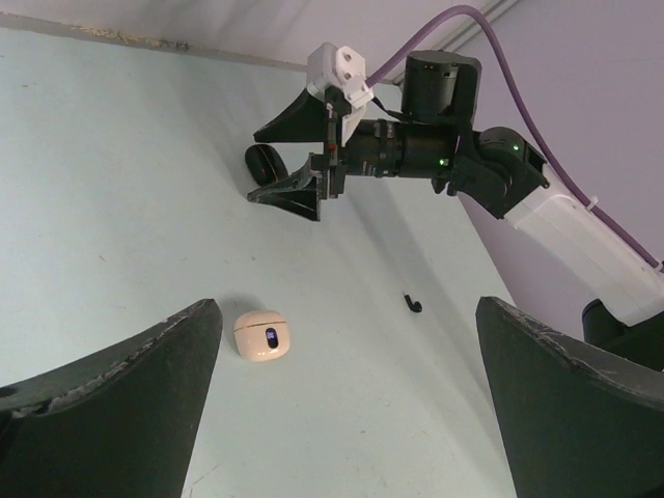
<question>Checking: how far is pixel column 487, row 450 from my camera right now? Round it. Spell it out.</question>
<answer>sixty-one centimetres</answer>
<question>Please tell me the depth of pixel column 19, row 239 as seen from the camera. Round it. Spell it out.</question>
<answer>thirty-two centimetres</answer>
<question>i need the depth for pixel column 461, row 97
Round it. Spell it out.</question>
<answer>forty centimetres</answer>
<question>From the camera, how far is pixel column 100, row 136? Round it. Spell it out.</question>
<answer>thirty-nine centimetres</answer>
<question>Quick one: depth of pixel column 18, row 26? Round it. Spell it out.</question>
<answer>thirty-nine centimetres</answer>
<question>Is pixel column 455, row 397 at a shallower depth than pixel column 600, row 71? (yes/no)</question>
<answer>yes</answer>
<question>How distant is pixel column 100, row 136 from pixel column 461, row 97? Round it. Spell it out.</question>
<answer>thirty-two centimetres</answer>
